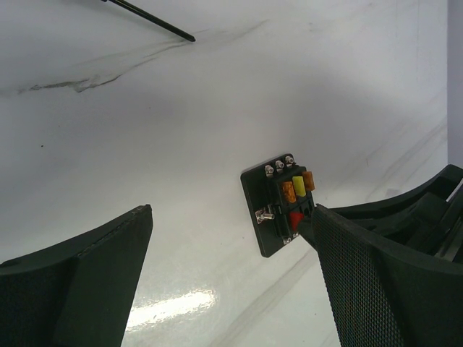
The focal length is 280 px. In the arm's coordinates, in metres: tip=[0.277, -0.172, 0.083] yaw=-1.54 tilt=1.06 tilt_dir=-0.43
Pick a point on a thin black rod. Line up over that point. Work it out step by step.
Thin black rod: pixel (176, 30)
Going straight down, the gripper lands at: (159, 200)
Error right in the picture: about 0.010 m
Error up in the picture: about 0.130 m
Picture right, in the arm's axes = (cos(yaw), sin(yaw)) = (cos(-1.54), sin(-1.54)) = (0.031, -1.000)
Picture up, in the arm's axes = (-sin(yaw), cos(yaw)) = (1.000, 0.031)
Move = error right * picture right + error up * picture up = 0.010 * (0.031, -1.000) + 0.130 * (1.000, 0.031) = (0.130, -0.006) m
New position = tip + move = (0.277, -0.172) + (0.130, -0.006) = (0.407, -0.178) m
Length of the move = sqrt(0.130^2 + (-0.006)^2) = 0.130 m
Lined up already (within 0.02 m)? 0.130 >= 0.02, so no
